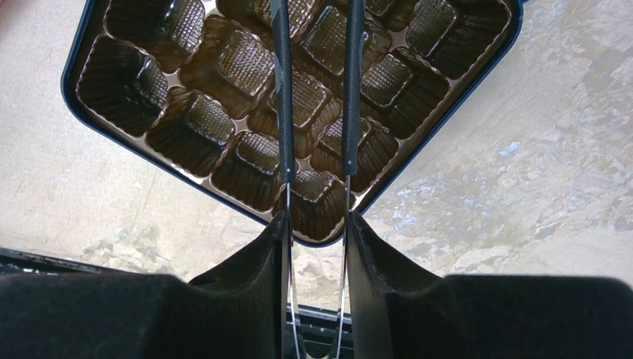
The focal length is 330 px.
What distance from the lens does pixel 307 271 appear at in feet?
1.004

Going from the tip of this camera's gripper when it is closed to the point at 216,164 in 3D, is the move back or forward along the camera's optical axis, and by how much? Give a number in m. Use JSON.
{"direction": "forward", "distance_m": 0.056}

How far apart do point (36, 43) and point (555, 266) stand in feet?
1.508

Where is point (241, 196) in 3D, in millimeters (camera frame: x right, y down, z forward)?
(-52, 7, 206)

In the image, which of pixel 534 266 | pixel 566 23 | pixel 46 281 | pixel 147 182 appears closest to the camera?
pixel 46 281

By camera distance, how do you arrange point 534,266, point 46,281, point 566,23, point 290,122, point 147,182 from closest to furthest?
point 46,281 → point 290,122 → point 566,23 → point 147,182 → point 534,266

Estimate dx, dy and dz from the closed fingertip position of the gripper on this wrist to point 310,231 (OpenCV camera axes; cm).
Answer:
(-0.7, 1.6, 7.2)

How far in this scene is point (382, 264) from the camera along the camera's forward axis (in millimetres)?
85

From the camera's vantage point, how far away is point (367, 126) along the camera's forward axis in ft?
0.729

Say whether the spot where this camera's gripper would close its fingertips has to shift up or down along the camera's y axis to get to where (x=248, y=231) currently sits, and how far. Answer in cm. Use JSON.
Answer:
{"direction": "down", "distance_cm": 2.5}

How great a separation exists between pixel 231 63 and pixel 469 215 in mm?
226

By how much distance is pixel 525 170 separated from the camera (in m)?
0.263

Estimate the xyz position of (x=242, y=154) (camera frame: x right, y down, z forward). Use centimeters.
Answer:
(-5.8, -2.2, 23.5)

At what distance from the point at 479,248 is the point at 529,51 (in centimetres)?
16.9

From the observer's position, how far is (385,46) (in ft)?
0.560

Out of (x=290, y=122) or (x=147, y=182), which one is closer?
(x=290, y=122)

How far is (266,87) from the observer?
21.9 cm

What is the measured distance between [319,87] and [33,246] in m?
0.291

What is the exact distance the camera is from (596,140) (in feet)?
0.826

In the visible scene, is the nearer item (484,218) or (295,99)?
(295,99)

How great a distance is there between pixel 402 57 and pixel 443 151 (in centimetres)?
8.1

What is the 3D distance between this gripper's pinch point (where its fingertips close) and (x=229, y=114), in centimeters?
8.5

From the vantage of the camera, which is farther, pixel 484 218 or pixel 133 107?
pixel 484 218

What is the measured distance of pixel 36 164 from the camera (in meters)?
0.250

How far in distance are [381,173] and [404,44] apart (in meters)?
0.074

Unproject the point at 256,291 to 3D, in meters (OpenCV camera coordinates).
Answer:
(-0.013, 0.021, 0.063)

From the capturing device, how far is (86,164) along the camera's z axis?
0.251 metres
